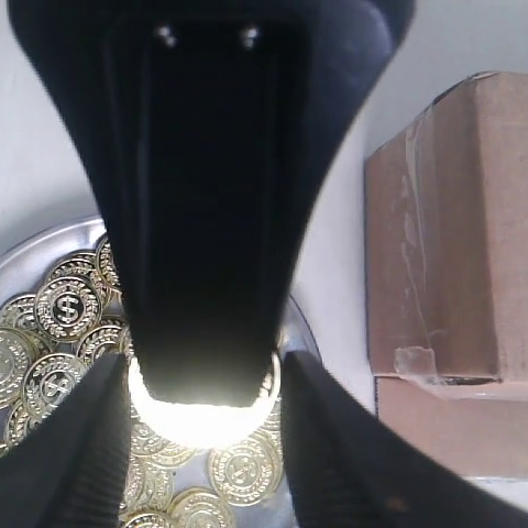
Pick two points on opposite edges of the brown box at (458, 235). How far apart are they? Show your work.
Physical size ≈ 13.7 cm
Edges: (458, 84), (458, 385)
Size in pixels = 385 - 84 = 301 px
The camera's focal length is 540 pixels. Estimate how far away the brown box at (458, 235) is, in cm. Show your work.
Depth = focal length * physical size / size in pixels = 540 * 13.7 / 301 = 24.6 cm
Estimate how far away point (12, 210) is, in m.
0.292
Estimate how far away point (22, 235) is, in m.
0.291
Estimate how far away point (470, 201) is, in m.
0.237
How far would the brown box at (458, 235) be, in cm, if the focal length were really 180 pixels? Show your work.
Depth = focal length * physical size / size in pixels = 180 * 13.7 / 301 = 8.2 cm
